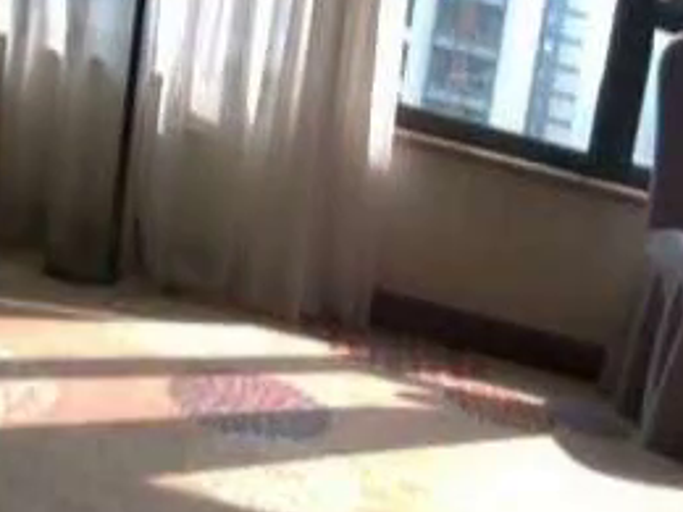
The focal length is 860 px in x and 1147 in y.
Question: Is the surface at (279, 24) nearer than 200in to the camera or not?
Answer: yes

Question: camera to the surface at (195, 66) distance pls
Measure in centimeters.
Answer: 263cm

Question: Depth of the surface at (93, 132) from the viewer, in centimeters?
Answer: 267cm

